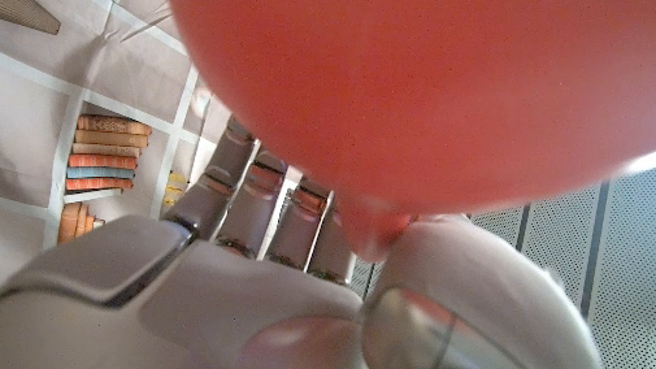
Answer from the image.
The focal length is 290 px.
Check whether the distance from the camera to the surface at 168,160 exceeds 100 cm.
nope

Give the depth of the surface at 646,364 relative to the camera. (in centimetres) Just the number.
83.1

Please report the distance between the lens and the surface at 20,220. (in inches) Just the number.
16.0

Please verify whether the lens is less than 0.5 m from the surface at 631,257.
nope

